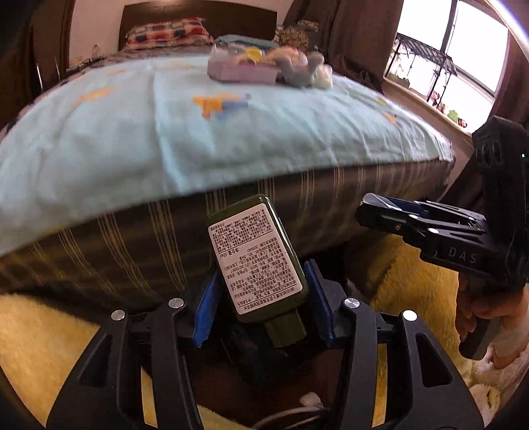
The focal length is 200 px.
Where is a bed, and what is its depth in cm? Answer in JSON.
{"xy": [149, 126], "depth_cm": 11.4}
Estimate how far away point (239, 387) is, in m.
0.295
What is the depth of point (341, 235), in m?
0.269
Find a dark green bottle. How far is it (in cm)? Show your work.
Location: (255, 255)
Opposite edges: (227, 286), (298, 261)
Span in the image = sqrt((298 - 227)**2 + (286 - 261)**2) = 75 px
Physical span ~ 3.7 cm
Distance from the camera = focal length * physical span / span in the image = 200 * 3.7 / 75 = 9.9 cm
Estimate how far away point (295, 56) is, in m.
0.239
